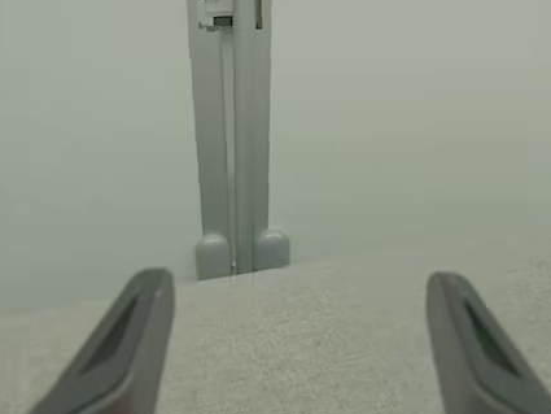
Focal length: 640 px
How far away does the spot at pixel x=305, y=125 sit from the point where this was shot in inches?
roughly 27.2in
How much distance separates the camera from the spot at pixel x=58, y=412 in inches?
roughly 3.0in
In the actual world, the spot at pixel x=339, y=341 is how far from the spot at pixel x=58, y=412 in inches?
roughly 11.2in
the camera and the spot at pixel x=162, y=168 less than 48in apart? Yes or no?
yes
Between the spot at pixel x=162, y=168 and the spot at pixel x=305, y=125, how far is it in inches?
roughly 6.3in
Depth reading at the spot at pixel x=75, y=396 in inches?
roughly 3.0in
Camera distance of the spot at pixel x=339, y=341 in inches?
roughly 13.7in
